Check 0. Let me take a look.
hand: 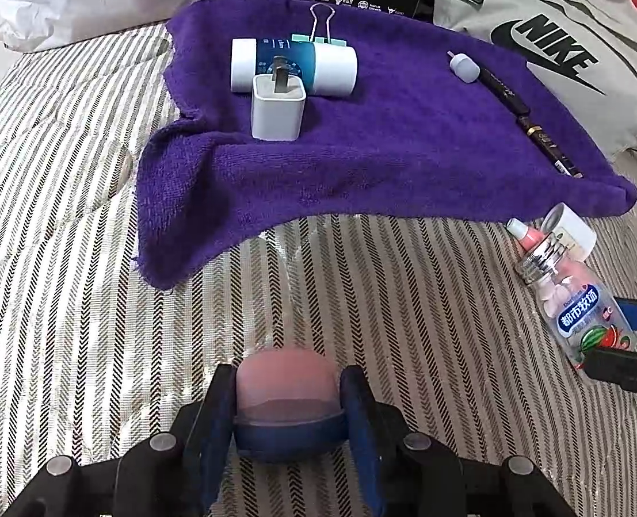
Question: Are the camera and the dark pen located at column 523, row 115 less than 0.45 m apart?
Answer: yes

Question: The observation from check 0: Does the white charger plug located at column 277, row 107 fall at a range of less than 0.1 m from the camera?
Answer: no

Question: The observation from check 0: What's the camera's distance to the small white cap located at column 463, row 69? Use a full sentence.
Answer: From the lens, the small white cap located at column 463, row 69 is about 0.279 m away.

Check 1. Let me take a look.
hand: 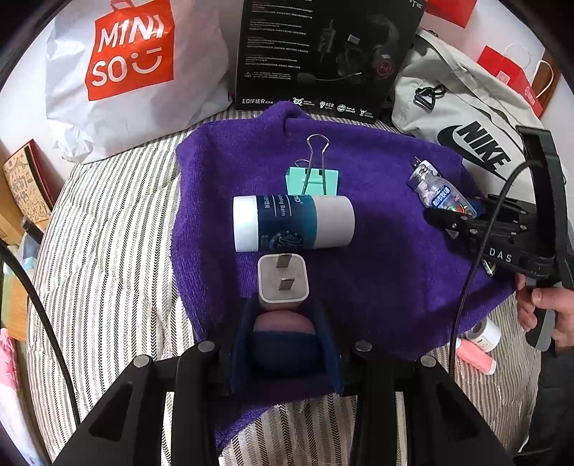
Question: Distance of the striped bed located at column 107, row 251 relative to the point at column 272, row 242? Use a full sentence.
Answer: The distance of the point at column 272, row 242 from the striped bed located at column 107, row 251 is about 0.139 m.

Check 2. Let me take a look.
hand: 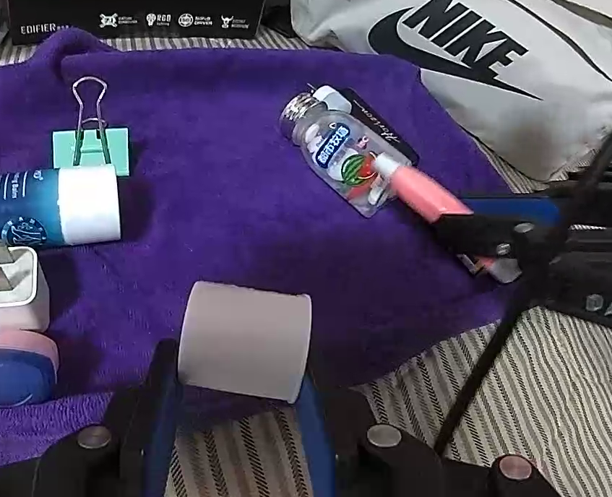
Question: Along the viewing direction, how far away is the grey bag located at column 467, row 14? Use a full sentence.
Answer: The camera depth at the grey bag located at column 467, row 14 is 0.297 m.

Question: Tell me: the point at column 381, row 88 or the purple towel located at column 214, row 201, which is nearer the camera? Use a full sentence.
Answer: When the point at column 381, row 88 and the purple towel located at column 214, row 201 are compared by distance to the camera, the closer is the purple towel located at column 214, row 201.

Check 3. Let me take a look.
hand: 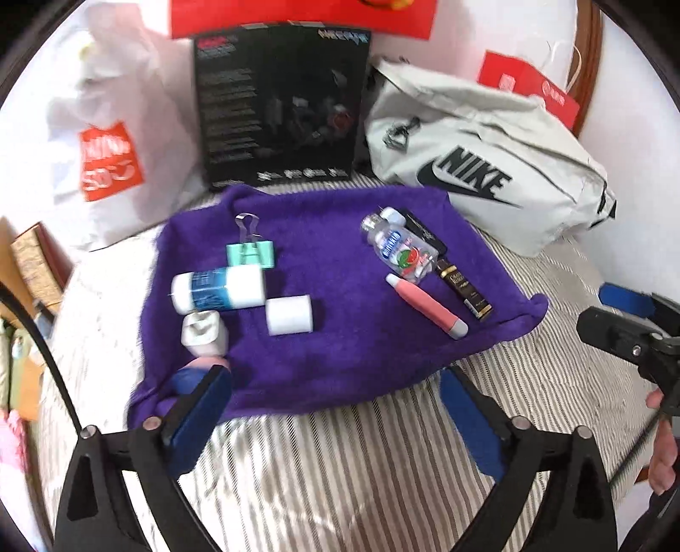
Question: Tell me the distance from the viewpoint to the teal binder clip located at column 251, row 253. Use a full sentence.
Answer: Looking through the camera, the teal binder clip located at column 251, row 253 is about 0.238 m away.

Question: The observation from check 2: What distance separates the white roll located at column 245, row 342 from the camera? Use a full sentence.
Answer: The camera depth at the white roll located at column 245, row 342 is 0.105 m.

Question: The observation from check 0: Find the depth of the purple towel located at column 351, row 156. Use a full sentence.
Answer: The z-distance from the camera to the purple towel located at column 351, row 156 is 0.145 m.

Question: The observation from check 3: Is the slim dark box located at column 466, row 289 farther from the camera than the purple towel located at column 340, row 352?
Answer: yes

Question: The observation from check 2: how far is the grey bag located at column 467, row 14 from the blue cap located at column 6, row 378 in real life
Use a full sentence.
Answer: The real-world distance between the blue cap located at column 6, row 378 and the grey bag located at column 467, row 14 is approximately 0.368 m.

